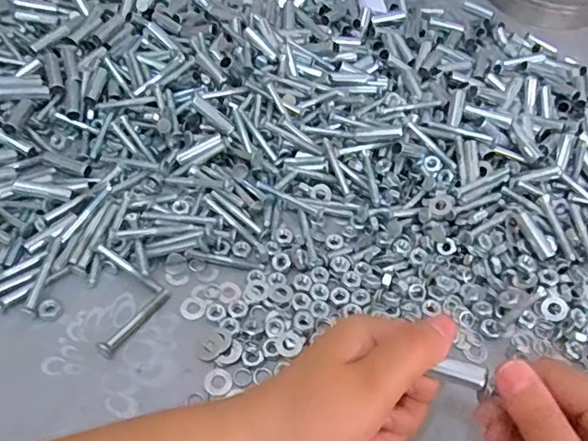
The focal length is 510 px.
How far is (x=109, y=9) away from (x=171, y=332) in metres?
0.355

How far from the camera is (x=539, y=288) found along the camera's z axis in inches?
14.36

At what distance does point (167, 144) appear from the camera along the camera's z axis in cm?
42.5

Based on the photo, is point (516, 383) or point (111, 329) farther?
point (111, 329)

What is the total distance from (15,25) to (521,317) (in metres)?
0.509

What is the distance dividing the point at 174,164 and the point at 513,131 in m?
0.280

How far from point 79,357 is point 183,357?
0.203 feet

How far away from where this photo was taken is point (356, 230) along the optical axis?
39.0cm

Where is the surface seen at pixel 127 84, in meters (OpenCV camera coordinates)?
(-0.148, -0.121, 0.456)

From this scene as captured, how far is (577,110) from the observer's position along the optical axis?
49.1 cm

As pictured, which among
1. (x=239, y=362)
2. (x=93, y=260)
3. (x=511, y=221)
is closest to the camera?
(x=239, y=362)

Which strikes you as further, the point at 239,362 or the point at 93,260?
the point at 93,260

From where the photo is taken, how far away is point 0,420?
11.18 inches

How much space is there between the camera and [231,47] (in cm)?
47.8

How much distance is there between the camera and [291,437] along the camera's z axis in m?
0.220

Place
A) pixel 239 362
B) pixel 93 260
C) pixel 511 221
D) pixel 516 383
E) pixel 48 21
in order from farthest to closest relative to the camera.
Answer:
pixel 48 21 > pixel 511 221 > pixel 93 260 > pixel 239 362 > pixel 516 383

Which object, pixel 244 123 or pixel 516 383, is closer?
pixel 516 383

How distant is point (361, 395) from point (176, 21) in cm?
44.9

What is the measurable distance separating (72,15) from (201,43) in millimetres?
146

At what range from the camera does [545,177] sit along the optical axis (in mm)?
405

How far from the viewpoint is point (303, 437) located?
8.66 inches

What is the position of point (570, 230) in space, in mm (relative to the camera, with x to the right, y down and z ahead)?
(204, 7, 380)

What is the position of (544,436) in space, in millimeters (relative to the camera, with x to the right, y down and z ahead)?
(106, 91, 217)
